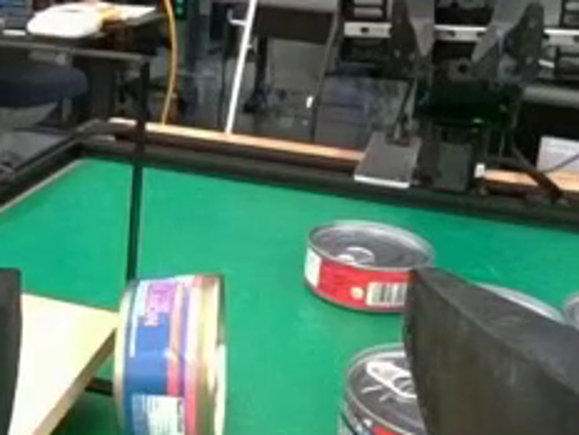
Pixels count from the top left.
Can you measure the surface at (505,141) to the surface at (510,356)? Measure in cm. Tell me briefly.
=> The distance of the surface at (505,141) from the surface at (510,356) is about 75.5 centimeters.
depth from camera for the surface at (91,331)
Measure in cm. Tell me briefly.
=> The distance from the camera to the surface at (91,331) is 38.8 centimeters.
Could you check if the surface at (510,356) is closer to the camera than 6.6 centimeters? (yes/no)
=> no
